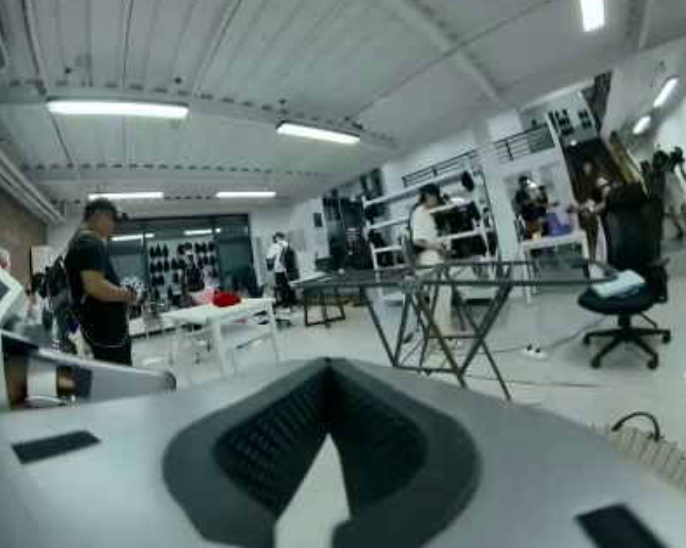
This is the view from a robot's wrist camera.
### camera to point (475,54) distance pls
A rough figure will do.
2.1 m

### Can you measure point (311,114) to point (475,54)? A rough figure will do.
2.1 m

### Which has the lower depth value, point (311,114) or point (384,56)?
point (384,56)

